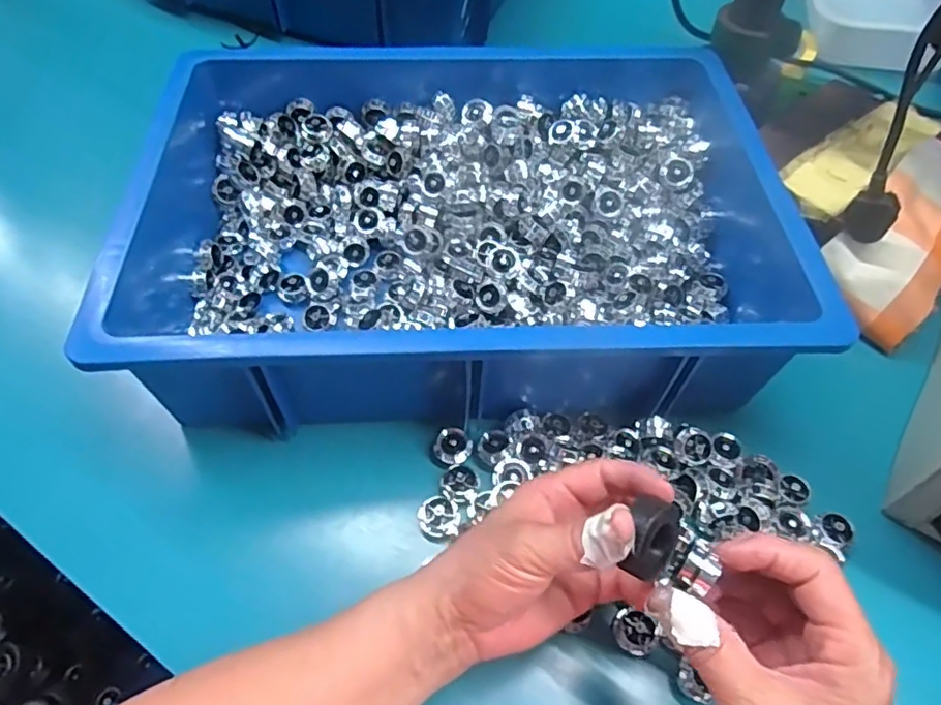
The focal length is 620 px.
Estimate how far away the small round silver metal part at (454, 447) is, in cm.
41.3
